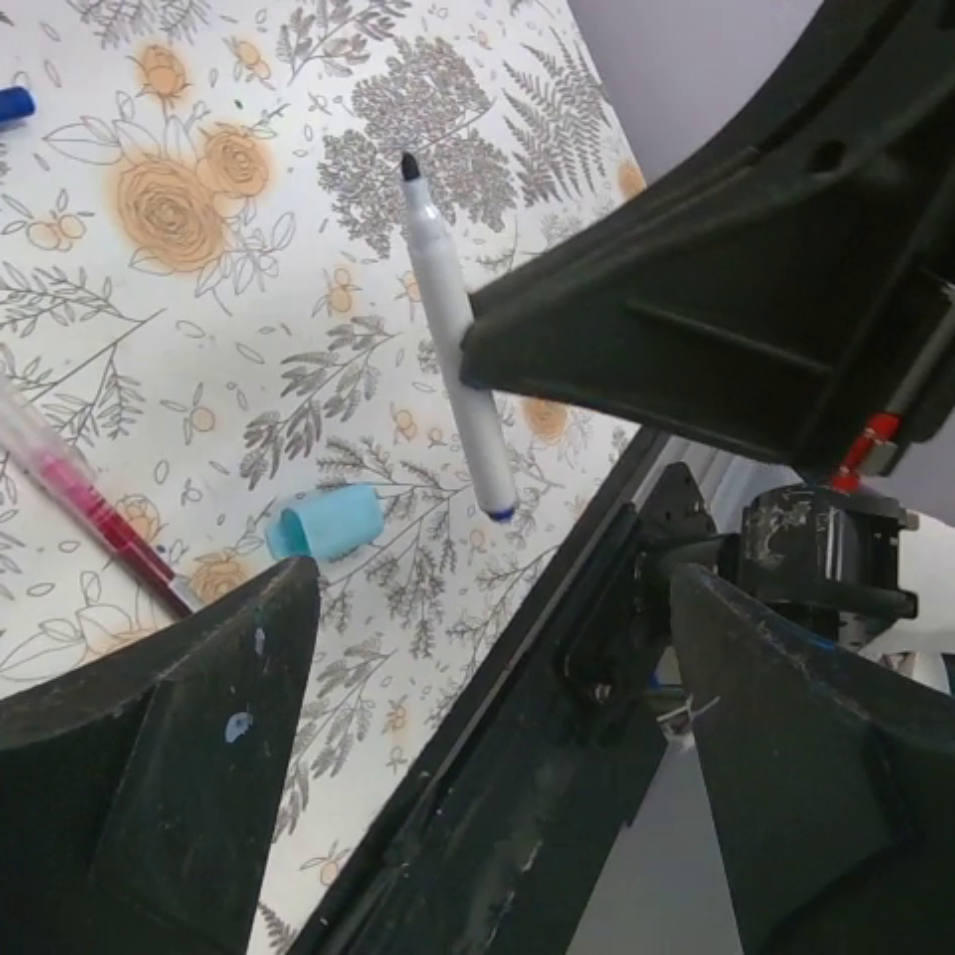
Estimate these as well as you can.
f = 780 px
If this photo were printed on thin paper and viewed from the printed side, on which side would the light blue cap at (323, 526) be: right or left?
left
From the camera's perspective, should a hand pushing the light blue cap at (323, 526) sideways away from the gripper start on its left or right side?
right
